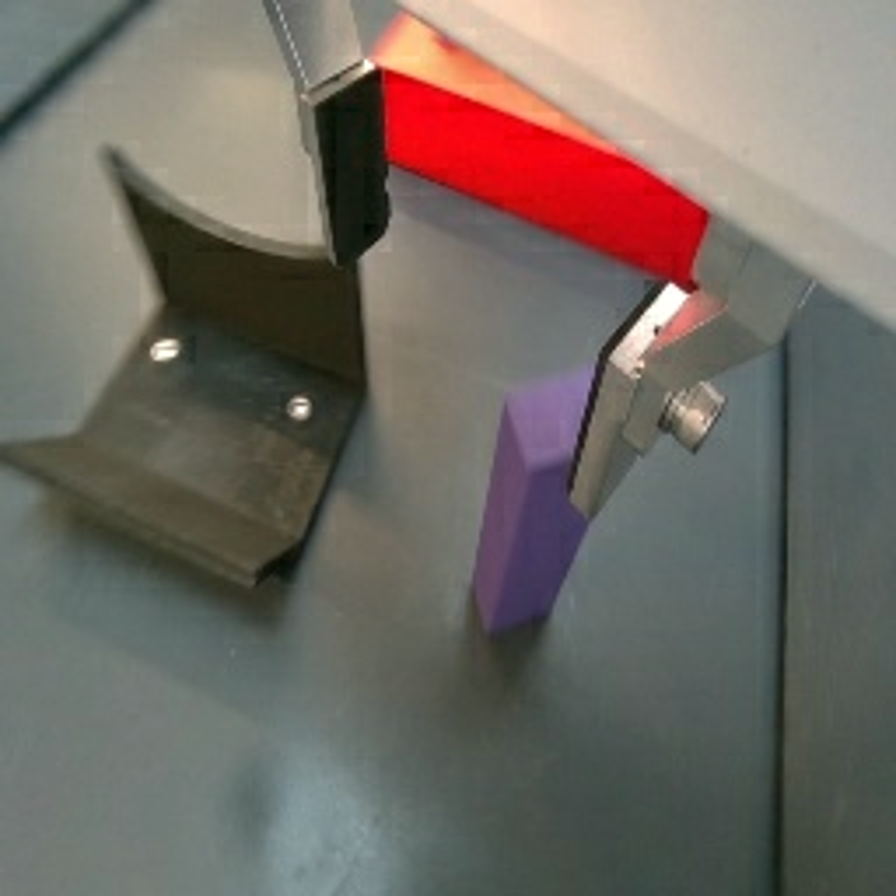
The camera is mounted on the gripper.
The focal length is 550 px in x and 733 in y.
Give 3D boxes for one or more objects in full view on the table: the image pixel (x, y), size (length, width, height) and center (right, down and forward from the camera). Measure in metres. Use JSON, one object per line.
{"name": "purple block", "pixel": [530, 537], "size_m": [0.030, 0.024, 0.101], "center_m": [0.028, 0.023, 0.198]}

